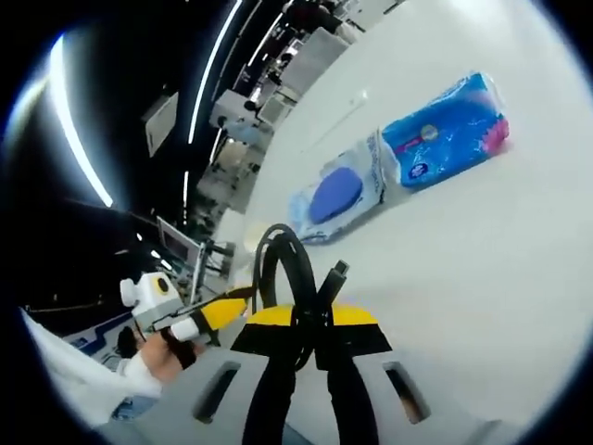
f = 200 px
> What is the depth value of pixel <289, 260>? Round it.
approximately 12 centimetres
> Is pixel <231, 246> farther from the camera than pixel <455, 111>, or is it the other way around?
pixel <231, 246>
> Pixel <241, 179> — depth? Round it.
approximately 530 centimetres
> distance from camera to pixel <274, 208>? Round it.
approximately 54 centimetres
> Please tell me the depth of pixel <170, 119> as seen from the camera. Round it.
approximately 260 centimetres
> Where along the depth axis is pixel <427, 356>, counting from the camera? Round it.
approximately 10 centimetres
